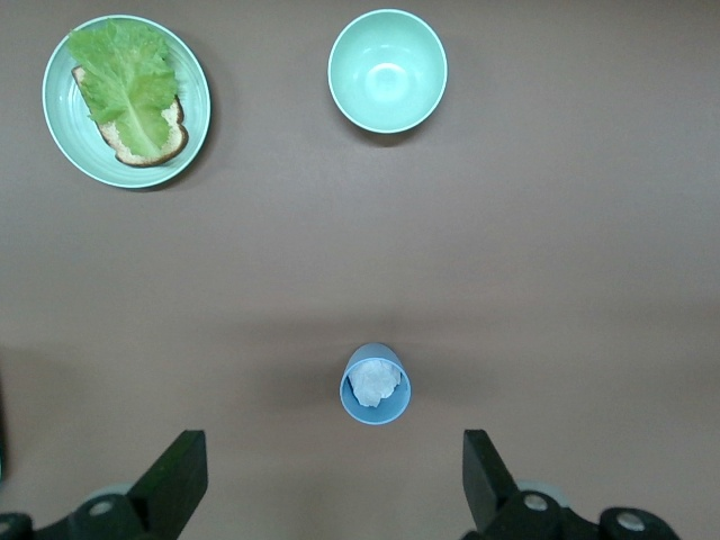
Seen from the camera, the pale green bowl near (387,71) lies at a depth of 54 centimeters.
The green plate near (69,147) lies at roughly 53 centimeters from the camera.
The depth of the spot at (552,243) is 58 centimeters.
